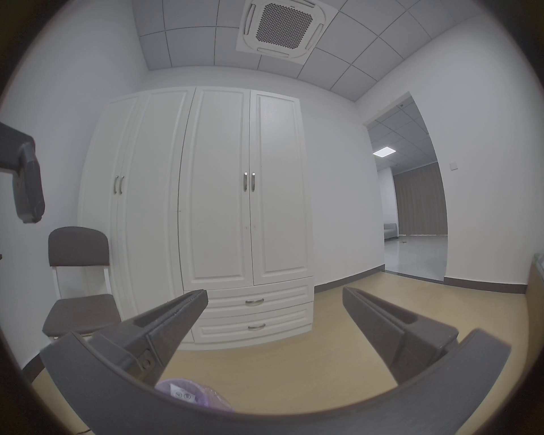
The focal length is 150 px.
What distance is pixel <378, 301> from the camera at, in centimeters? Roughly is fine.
6 centimeters
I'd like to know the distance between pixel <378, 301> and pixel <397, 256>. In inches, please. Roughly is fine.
137 inches
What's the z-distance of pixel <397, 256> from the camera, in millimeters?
2379 millimeters
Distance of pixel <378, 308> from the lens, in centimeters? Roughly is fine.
6 centimeters
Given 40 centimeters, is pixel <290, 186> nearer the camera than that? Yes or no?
no
